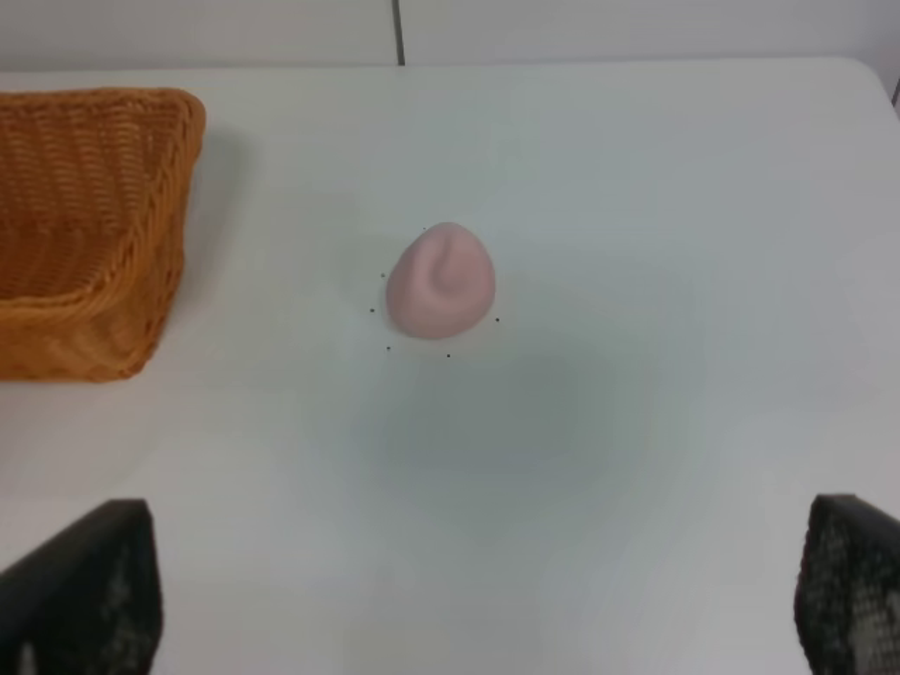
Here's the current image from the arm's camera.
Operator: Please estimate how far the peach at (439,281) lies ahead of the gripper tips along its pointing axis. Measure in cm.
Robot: 35.6 cm
